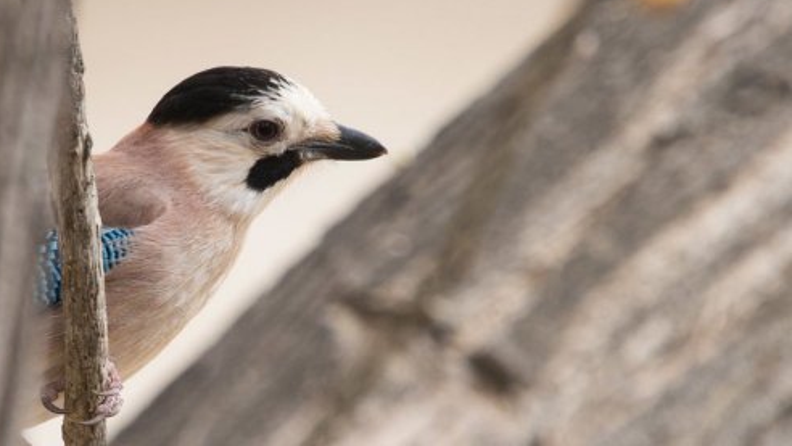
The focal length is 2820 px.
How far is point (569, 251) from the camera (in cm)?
74.0
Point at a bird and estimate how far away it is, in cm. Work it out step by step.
Position in the image: (187, 208)
Opposite edges: (36, 417), (293, 79)
Size in the image = sqrt((293 - 36)^2 + (417 - 79)^2) = 425 px
Actual size: about 13.6 cm
Distance = focal length * actual size / size in the image = 2820 * 13.6 / 425 = 90.2 cm
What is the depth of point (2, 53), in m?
0.547
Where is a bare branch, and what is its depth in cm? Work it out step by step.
Position in the image: (81, 260)
Opposite edges: (68, 8), (87, 443)
Size in the image = sqrt((87 - 68)^2 + (443 - 8)^2) = 435 px
Actual size: about 10.5 cm
Distance = focal length * actual size / size in the image = 2820 * 10.5 / 435 = 68.1 cm
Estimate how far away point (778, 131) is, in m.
0.756
